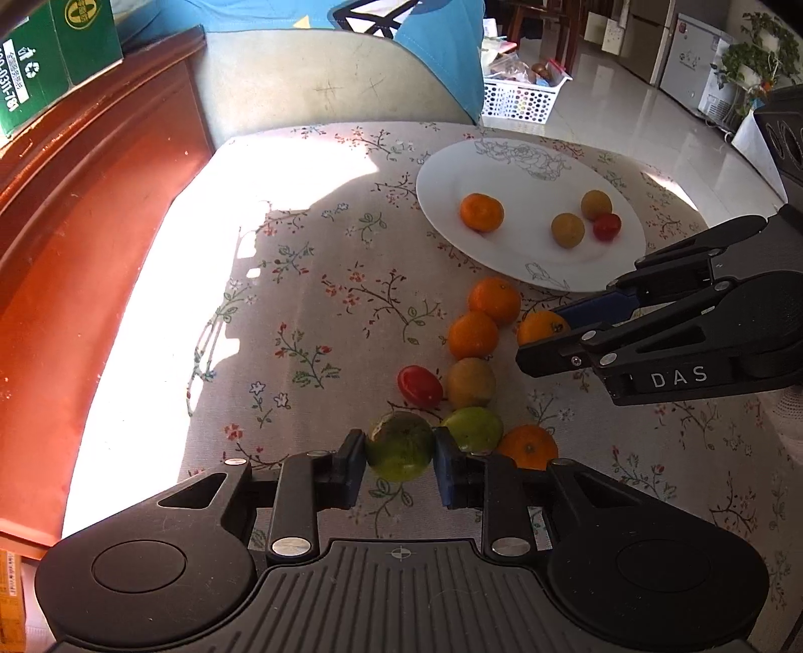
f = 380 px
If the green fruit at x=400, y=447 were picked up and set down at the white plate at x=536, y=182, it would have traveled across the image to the right.
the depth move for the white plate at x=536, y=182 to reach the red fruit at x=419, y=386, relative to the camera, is closer
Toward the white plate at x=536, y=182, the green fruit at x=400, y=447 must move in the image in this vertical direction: up.
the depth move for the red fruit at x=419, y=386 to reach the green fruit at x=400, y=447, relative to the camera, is closer
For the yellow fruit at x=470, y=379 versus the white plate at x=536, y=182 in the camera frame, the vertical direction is down.
